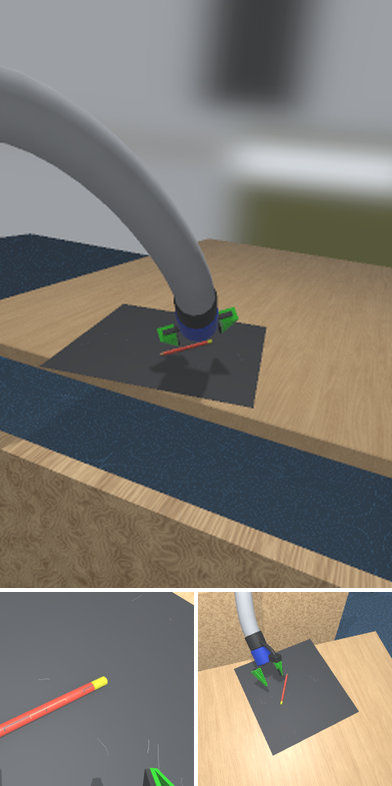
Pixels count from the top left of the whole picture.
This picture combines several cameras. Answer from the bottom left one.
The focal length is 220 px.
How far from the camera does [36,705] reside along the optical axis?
158 mm

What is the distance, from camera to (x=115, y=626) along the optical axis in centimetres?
21.8

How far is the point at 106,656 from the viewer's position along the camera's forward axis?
0.20 meters

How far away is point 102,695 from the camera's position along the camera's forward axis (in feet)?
0.59

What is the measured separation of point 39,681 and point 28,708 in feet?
0.07

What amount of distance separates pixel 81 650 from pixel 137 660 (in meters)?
0.06

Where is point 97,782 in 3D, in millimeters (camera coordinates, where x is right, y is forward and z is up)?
(0, 151, -64)

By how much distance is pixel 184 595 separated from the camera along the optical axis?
28.3 cm

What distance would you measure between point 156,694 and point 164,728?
3.1 centimetres

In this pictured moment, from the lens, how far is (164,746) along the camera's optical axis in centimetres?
18.2

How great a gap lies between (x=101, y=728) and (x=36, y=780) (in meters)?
0.06

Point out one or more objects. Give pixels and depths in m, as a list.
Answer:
- pen (28, 717): 0.145 m

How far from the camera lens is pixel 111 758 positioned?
16.2cm

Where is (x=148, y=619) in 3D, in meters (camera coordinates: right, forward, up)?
(0.055, 0.240, 0.075)

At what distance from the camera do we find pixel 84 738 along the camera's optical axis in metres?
0.16
